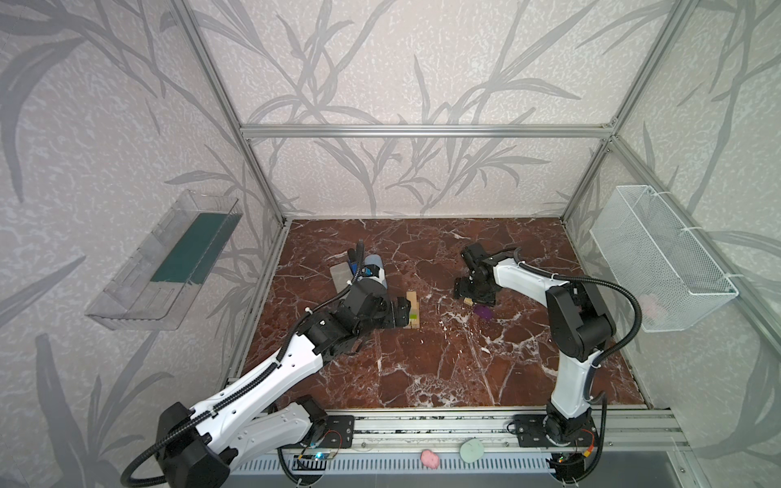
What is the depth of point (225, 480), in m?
0.445
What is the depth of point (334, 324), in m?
0.538
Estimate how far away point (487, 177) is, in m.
1.144
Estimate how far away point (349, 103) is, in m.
0.922
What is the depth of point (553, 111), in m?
0.949
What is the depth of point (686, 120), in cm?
74.2
